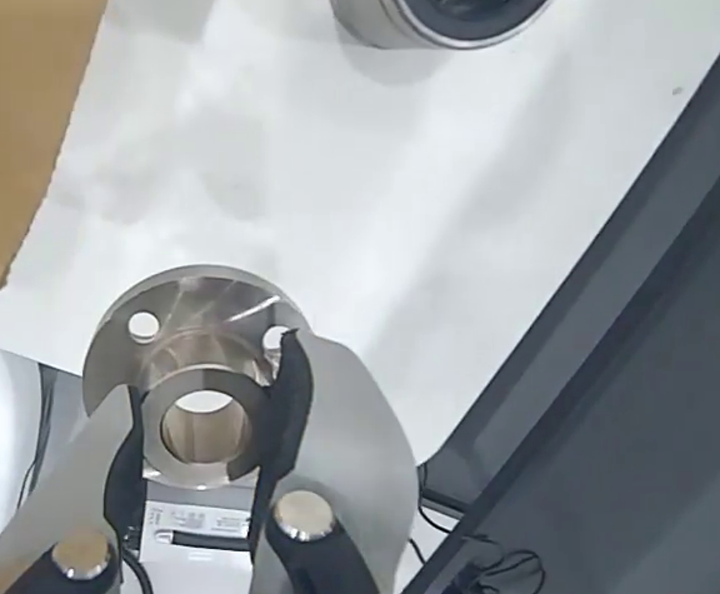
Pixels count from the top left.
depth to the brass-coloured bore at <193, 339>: 119 mm
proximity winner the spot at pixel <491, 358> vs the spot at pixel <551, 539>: the spot at pixel <491, 358>
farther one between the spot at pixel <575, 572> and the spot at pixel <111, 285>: the spot at pixel <575, 572>
